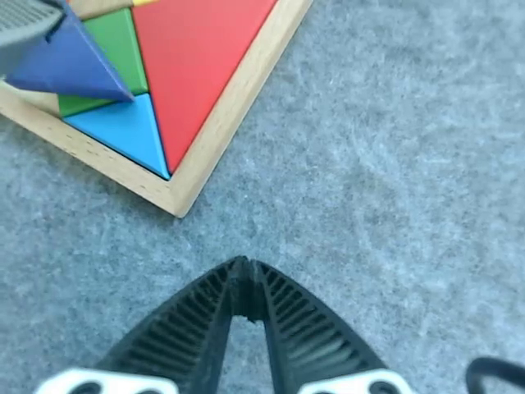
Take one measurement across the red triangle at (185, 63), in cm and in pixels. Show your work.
Physical span ~ 3.9 cm
Edge pixels: (137, 35), (224, 86)
Span in the image = sqrt((224 - 137)**2 + (86 - 35)**2) = 101 px
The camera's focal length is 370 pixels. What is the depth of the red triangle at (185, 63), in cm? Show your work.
Depth = focal length * physical span / span in the image = 370 * 3.9 / 101 = 14.3 cm
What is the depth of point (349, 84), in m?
0.14
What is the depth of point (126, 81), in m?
0.14
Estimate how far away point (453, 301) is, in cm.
13.0
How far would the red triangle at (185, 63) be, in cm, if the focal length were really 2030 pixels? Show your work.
Depth = focal length * physical span / span in the image = 2030 * 3.9 / 101 = 78.4 cm
